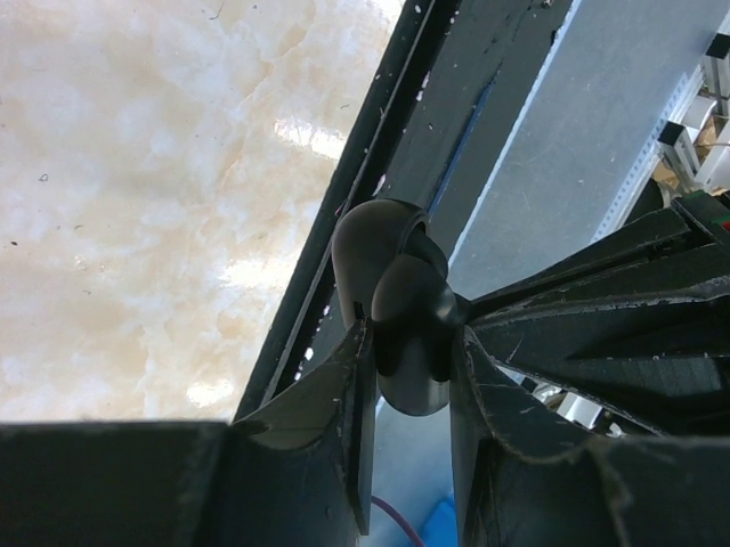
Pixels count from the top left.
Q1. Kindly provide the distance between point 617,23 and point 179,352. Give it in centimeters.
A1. Around 44.1 cm

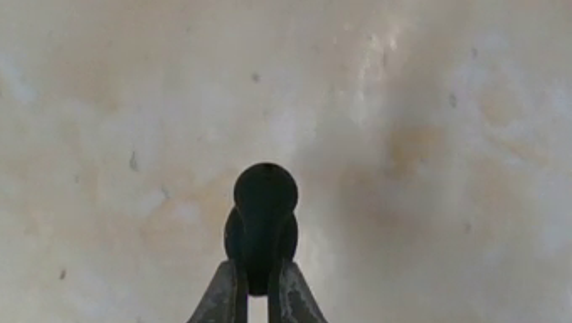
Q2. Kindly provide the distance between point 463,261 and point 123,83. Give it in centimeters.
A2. Around 9.8 cm

